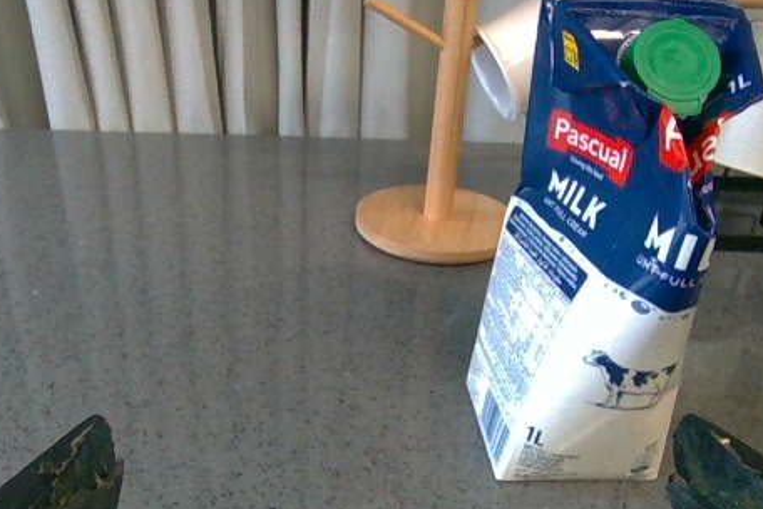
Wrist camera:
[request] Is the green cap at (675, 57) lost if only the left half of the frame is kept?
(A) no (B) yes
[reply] (B) yes
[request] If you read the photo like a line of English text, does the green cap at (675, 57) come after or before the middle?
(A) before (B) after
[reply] (B) after
